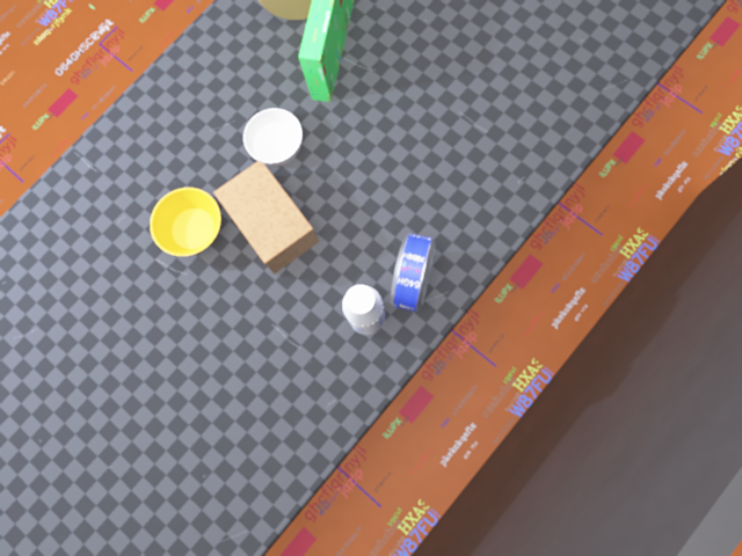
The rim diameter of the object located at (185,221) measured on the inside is 8.2 centimetres.
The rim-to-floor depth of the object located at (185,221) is 2.8 centimetres.
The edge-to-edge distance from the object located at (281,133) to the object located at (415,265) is 18.1 centimetres.
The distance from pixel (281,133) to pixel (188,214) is 15.6 centimetres.
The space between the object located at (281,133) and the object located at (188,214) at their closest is 7.3 centimetres.
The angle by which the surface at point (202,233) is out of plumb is 90°.
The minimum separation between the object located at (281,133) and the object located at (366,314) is 19.7 centimetres.
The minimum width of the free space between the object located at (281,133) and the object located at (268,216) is 0.8 centimetres.
